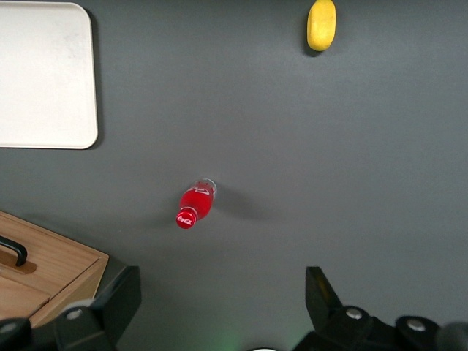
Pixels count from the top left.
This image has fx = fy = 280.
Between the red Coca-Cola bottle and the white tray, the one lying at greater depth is the white tray.
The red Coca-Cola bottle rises seven inches from the table.
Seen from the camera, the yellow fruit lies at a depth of nineteen inches.
